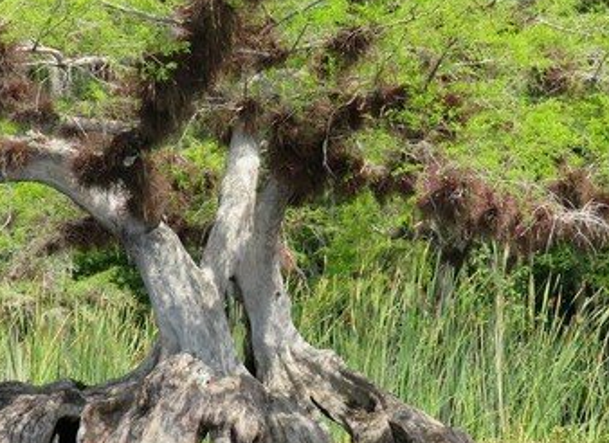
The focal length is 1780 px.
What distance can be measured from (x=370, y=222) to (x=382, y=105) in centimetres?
817

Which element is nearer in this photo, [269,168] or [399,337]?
[269,168]

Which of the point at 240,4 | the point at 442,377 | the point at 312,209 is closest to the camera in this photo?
the point at 240,4

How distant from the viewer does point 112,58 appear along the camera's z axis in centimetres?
1439

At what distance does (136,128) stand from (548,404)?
5.34 m

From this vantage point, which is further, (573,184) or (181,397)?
(573,184)

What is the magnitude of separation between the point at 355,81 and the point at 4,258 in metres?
15.9

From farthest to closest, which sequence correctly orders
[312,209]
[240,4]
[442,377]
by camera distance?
[312,209]
[442,377]
[240,4]

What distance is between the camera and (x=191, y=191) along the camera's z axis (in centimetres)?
1858

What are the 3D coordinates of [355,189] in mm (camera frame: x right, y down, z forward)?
(465, -286, 16098)

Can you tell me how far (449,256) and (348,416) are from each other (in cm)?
1018

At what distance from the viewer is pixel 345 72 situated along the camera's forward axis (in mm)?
15268

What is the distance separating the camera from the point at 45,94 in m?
15.6

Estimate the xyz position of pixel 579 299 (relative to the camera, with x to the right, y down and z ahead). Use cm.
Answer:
(418, 119, 2708)

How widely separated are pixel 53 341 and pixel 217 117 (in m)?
4.06

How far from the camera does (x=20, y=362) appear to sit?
18498 mm

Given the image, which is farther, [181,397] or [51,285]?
[51,285]

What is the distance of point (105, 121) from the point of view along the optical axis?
1552 centimetres

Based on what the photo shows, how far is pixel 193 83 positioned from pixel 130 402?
102 inches

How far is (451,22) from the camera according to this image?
15536mm

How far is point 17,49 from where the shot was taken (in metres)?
15.0

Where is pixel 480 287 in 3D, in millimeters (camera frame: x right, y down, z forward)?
(2475, 925, 25083)

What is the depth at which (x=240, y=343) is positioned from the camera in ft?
62.6
